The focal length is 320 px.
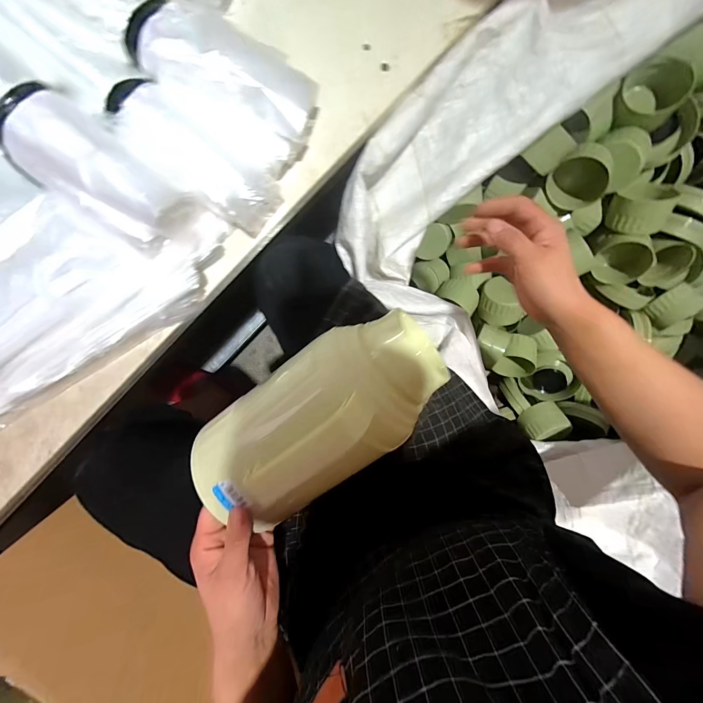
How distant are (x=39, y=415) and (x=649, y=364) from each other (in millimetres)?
658

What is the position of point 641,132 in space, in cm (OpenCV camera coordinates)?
(52.4, -39.5, 57.1)

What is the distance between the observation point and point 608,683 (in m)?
0.138

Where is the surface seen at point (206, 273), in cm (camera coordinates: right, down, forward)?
(-17.8, -9.6, 39.0)

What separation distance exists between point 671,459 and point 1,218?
68.7cm

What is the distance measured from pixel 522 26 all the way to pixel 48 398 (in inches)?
29.46

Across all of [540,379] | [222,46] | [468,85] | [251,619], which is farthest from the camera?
[540,379]

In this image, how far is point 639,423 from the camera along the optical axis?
303mm

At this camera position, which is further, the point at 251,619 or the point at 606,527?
the point at 606,527

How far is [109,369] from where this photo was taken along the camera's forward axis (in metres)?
0.377

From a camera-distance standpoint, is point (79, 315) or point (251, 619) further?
point (79, 315)

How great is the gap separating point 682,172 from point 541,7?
0.519 metres

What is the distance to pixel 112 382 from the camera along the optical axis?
386mm

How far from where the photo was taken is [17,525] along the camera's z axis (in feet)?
1.356

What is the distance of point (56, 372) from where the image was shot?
0.357m

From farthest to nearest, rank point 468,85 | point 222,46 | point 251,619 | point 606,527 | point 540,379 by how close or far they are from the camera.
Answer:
point 540,379 > point 606,527 > point 468,85 > point 222,46 > point 251,619

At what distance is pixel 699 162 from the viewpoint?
2.146 ft

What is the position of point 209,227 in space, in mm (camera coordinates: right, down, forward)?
(-167, -146, 372)

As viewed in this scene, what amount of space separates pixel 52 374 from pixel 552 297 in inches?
21.24

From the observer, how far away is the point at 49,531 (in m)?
0.451

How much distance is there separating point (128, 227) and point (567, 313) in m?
0.440

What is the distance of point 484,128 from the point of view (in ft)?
1.457

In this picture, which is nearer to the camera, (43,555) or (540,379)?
(43,555)
